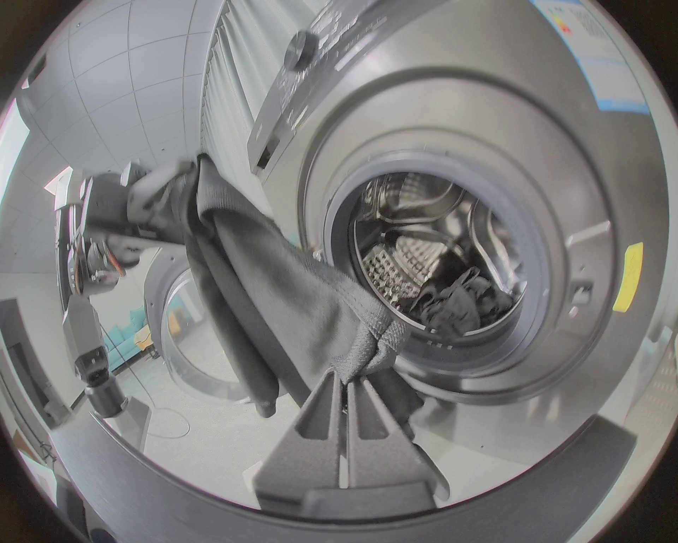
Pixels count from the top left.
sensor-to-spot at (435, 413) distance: 11.9 inches
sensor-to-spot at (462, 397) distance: 9.1 inches
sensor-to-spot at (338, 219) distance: 10.9 inches
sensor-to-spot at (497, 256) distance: 13.4 inches
